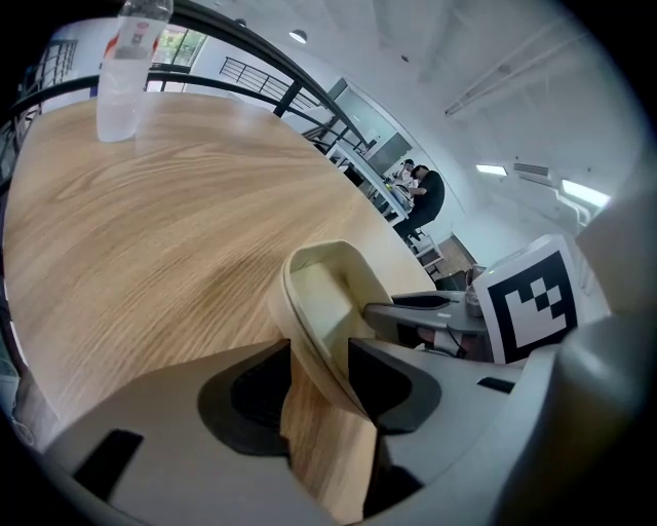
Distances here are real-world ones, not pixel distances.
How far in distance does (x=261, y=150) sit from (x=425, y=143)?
5.048m

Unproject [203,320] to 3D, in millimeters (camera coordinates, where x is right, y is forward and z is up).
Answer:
(-86, 90, -40)

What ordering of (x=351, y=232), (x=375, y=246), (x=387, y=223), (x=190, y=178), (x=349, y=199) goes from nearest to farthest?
(x=190, y=178) < (x=351, y=232) < (x=375, y=246) < (x=349, y=199) < (x=387, y=223)

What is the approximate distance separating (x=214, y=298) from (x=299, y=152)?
44.5cm

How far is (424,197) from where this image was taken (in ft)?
5.503

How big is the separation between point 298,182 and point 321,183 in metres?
0.095

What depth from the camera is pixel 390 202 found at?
1.577 metres

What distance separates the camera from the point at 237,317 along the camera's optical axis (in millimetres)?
108

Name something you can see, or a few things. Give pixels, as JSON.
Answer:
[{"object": "cream squarish plate", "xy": [325, 298]}, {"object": "clear plastic bottle", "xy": [128, 67]}]

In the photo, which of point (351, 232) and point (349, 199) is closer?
point (351, 232)

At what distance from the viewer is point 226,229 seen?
0.137 metres

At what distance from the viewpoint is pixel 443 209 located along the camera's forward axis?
3.910m

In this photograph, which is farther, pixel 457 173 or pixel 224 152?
pixel 457 173

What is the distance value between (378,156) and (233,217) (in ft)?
21.086

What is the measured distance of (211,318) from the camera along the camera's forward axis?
0.309ft

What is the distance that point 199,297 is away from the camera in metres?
0.095

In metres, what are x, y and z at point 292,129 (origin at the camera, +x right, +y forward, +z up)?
(-0.131, 0.487, 0.521)

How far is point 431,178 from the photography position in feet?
5.214
